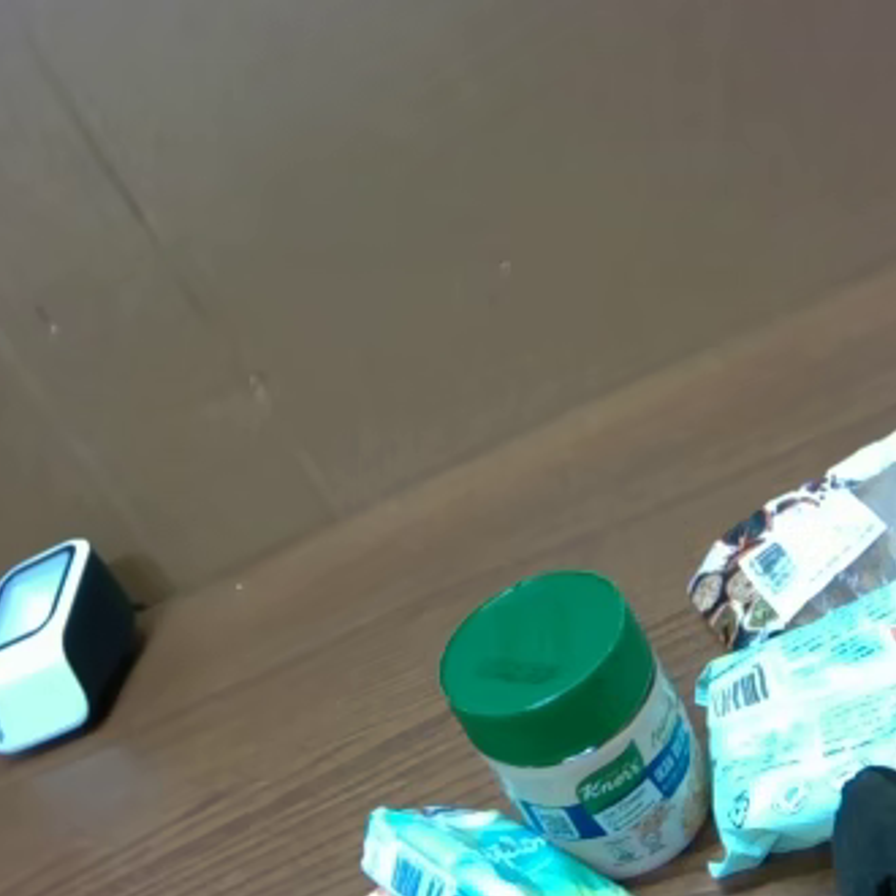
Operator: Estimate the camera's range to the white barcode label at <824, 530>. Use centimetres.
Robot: Maybe 32.6 cm.
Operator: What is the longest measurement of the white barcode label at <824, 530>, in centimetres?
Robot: I make the white barcode label at <824, 530> about 5.0 cm.
